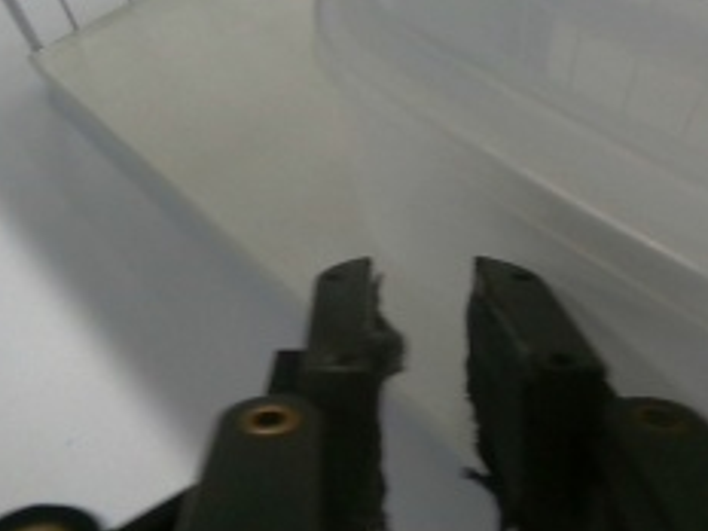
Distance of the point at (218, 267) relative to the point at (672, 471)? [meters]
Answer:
0.147 m
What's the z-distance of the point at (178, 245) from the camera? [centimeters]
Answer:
19.7 cm
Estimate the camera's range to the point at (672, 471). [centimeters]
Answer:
6.2 cm
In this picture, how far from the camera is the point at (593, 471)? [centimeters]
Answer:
7.2 cm
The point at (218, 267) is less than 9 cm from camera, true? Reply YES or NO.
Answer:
NO
